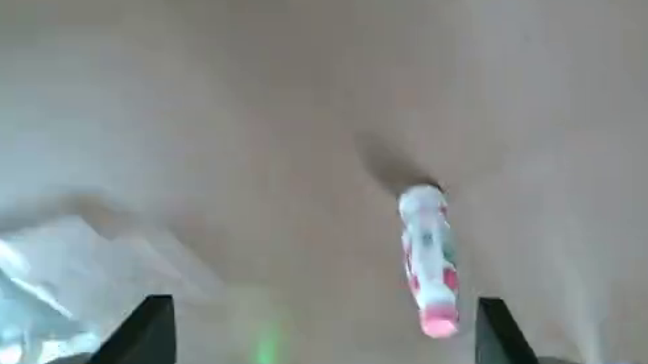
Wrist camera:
> With x growing to the right, is centre_x minus the pink cap located at (440, 318)'s x greater than zero?
No.
> Which way should the wrist camera pan, left or right, to push the bottle located at (422, 206) out of the image soonest?
Left.
> Does a leftward nudge carry the pink cap located at (440, 318) away from the centre or toward the centre of the image?
Toward the centre.
